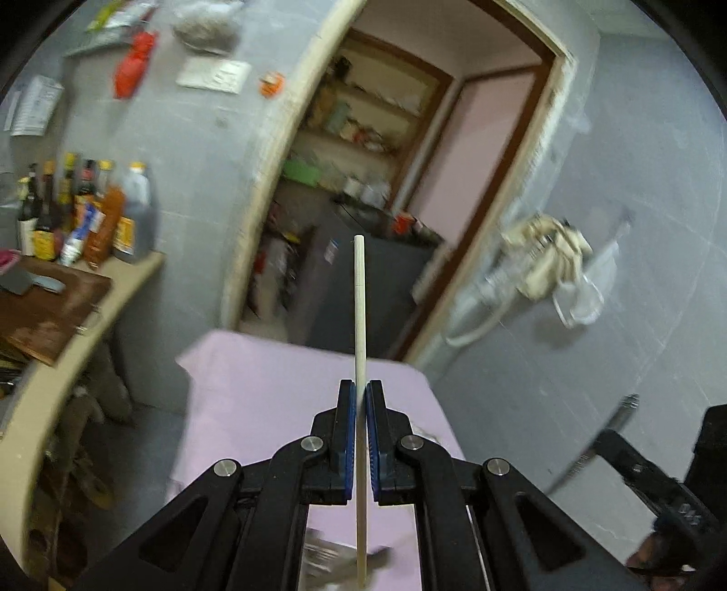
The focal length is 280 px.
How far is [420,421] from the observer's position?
21.10 inches

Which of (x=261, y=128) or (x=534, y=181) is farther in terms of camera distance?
(x=534, y=181)

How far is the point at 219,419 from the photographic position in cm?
36.1

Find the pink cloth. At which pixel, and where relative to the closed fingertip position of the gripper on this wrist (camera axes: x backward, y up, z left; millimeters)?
(255,387), offset (-312, -84, 176)

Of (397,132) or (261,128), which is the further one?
(397,132)

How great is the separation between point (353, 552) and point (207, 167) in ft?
2.547

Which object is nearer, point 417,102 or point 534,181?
point 534,181

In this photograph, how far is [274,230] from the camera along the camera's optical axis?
5.754 feet

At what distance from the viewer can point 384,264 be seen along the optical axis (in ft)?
4.014

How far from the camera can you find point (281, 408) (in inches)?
17.10

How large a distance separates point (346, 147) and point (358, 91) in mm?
447

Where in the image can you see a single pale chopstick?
[358, 291]

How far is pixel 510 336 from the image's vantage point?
2.685 ft

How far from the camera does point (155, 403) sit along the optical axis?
3.006 feet

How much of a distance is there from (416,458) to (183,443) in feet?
1.313

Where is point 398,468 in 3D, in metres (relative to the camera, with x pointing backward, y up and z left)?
(-0.071, -0.043, -0.011)

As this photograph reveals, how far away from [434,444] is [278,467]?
0.045m

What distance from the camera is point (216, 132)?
19.76 inches

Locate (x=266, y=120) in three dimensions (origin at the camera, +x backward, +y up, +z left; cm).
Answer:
(-52.0, 46.8, 21.9)
